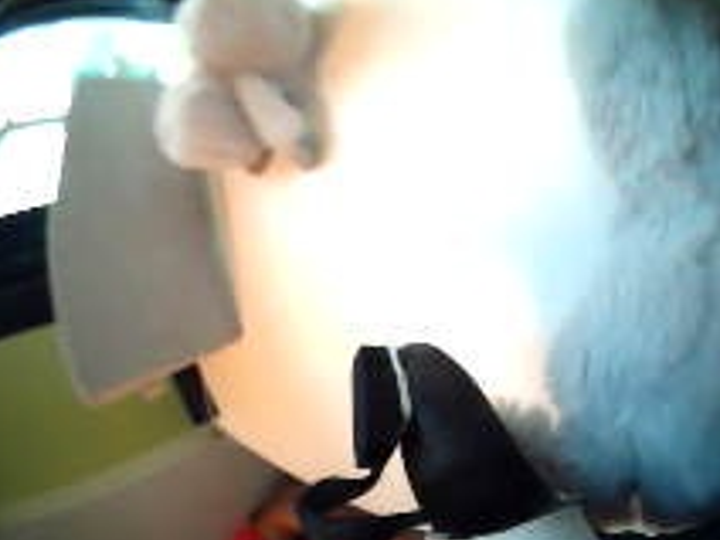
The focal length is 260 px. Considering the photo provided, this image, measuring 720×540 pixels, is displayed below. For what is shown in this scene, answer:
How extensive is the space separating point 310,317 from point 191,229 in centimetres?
14.1

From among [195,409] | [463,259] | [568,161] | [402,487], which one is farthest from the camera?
[195,409]

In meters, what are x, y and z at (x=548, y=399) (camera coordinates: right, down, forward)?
(0.073, 0.050, 0.084)

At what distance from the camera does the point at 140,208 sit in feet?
0.56

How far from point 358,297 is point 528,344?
0.252 feet

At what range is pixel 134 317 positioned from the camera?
0.16 metres

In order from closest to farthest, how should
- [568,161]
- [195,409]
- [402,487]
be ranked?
[568,161], [402,487], [195,409]

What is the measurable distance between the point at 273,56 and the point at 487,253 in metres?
0.13

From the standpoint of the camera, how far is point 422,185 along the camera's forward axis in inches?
3.83

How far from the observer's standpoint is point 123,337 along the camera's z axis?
149mm

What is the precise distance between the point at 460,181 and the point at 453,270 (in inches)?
1.29

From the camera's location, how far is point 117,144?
0.15 metres

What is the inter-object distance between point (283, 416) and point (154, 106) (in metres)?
0.32

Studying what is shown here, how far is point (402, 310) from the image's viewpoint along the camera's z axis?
0.12 m

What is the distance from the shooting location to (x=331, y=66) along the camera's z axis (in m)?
0.11

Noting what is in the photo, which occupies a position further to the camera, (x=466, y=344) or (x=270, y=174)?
(x=270, y=174)

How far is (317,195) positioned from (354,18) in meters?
0.09

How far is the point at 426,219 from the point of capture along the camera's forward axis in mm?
100

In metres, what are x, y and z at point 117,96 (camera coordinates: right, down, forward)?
(-0.229, -0.164, 0.152)

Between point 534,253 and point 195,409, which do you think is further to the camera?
point 195,409

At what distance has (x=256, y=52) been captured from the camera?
0.09 meters

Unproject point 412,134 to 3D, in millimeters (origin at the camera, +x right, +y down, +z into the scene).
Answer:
(21, -53, 95)

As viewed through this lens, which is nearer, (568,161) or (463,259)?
(568,161)
